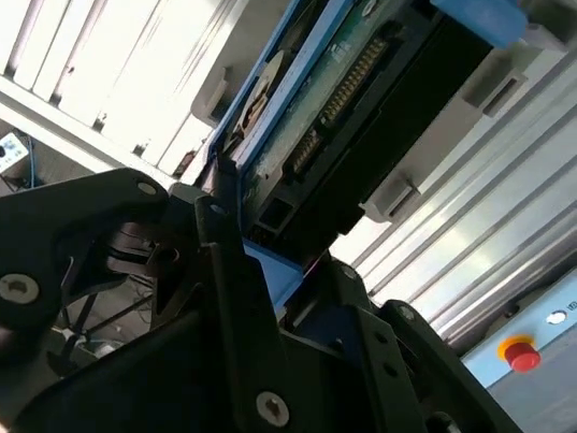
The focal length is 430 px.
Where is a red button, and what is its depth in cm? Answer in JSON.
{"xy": [523, 357], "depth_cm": 41.6}
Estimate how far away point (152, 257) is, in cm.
10.9
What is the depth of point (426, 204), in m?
0.397
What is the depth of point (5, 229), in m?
0.077
